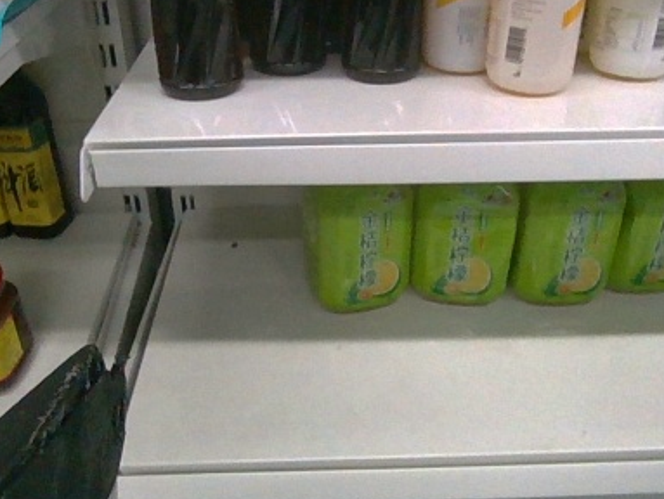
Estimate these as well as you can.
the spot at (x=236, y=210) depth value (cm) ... 92.1
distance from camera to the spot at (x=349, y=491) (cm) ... 59.8
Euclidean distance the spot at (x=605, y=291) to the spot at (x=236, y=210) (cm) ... 46.2
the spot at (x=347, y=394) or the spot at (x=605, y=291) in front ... spot at (x=347, y=394)
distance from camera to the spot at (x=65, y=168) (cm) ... 87.6
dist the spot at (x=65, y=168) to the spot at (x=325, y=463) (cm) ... 51.6
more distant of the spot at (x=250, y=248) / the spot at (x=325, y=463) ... spot at (x=250, y=248)
